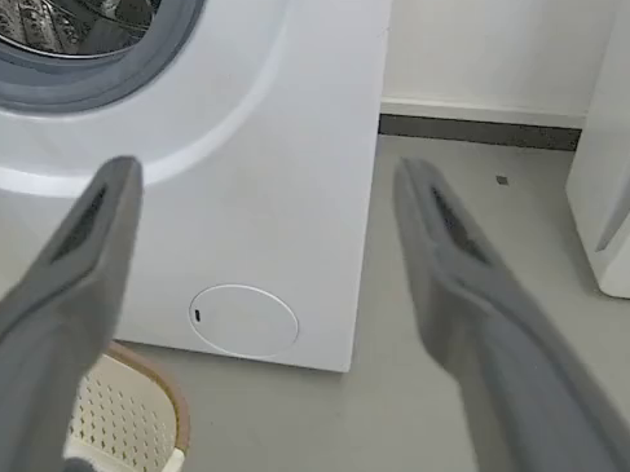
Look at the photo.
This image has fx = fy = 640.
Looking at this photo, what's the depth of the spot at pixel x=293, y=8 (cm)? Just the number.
43.9
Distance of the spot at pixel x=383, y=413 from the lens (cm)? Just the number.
71.1
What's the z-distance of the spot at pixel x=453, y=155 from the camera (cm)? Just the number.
107.0
